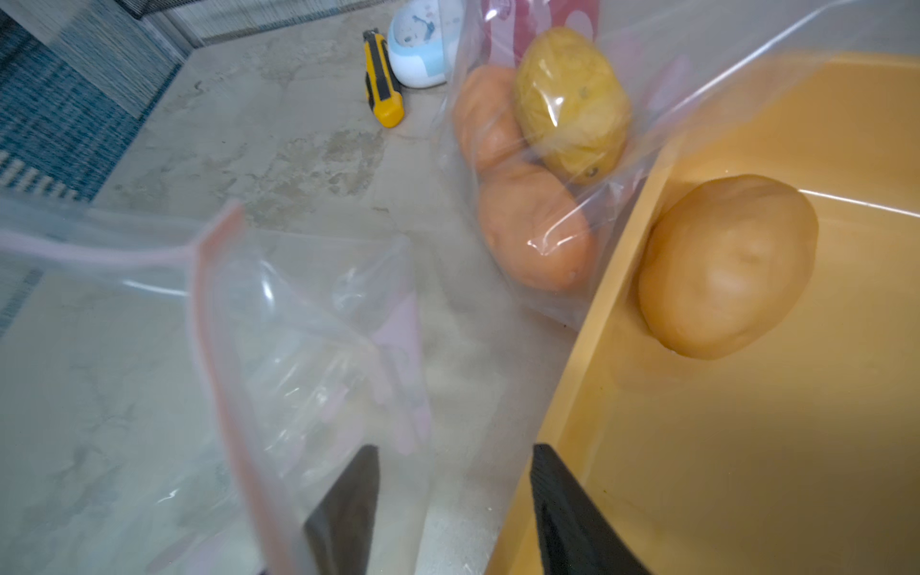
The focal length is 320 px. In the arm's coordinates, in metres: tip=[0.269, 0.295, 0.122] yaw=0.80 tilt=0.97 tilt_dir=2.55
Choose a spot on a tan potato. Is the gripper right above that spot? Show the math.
Tan potato: pixel (726, 268)
Where the gripper would land: (503, 468)
Error right in the picture ≈ 0.114 m
Error up in the picture ≈ 0.077 m
Picture right, in the arm's axes = (cos(yaw), sin(yaw)) = (cos(0.80), sin(0.80)) = (0.697, 0.717)
Picture up, in the arm's axes = (-sin(yaw), cos(yaw)) = (-0.717, 0.697)
Move = error right * picture right + error up * picture up = 0.114 * (0.697, 0.717) + 0.077 * (-0.717, 0.697) = (0.024, 0.135) m
New position = tip + move = (0.269, 0.295) + (0.024, 0.135) = (0.293, 0.430) m
Distance to move = sqrt(0.024^2 + 0.135^2) = 0.137 m
Lined up (within 0.02 m)? 0.137 >= 0.02, so no
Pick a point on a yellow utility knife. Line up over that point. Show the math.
Yellow utility knife: pixel (381, 85)
Where the gripper would land: (503, 468)
Error right in the picture ≈ -0.104 m
Error up in the picture ≈ 0.332 m
Picture right, in the arm's axes = (cos(yaw), sin(yaw)) = (cos(0.80), sin(0.80)) = (0.697, 0.717)
Picture up, in the arm's axes = (-sin(yaw), cos(yaw)) = (-0.717, 0.697)
Move = error right * picture right + error up * picture up = -0.104 * (0.697, 0.717) + 0.332 * (-0.717, 0.697) = (-0.311, 0.157) m
New position = tip + move = (0.269, 0.295) + (-0.311, 0.157) = (-0.042, 0.452) m
Distance to move = sqrt((-0.311)^2 + 0.157^2) = 0.348 m
Lined up before moving (within 0.02 m)? 0.348 >= 0.02, so no
